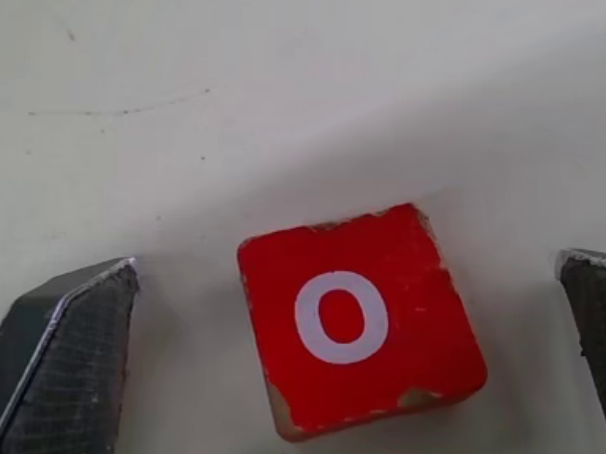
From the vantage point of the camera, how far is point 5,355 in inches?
2.59

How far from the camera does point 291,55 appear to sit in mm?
130

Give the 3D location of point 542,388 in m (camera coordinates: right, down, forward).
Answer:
(0.038, 0.026, 0.099)

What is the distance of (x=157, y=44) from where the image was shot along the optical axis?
5.11 inches

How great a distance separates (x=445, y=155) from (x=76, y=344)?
76mm

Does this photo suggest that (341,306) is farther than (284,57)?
No

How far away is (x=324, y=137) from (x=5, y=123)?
6.3 centimetres

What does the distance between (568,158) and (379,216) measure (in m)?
0.043

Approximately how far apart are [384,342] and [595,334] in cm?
3.0

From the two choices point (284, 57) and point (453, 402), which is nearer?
point (453, 402)

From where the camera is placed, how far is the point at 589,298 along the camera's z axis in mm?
90

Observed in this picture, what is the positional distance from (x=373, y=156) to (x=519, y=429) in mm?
55

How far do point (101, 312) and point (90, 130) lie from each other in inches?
2.02

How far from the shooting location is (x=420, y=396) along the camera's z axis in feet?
0.294

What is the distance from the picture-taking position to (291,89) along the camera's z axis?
0.126 m

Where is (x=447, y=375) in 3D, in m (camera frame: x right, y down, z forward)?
(0.021, 0.022, 0.091)

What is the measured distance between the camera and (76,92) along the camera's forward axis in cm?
12.5

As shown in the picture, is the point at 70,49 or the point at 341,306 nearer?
the point at 341,306

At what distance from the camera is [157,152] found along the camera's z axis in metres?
0.119

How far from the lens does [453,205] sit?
0.115m

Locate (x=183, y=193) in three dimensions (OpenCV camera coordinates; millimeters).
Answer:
(-22, -6, 115)
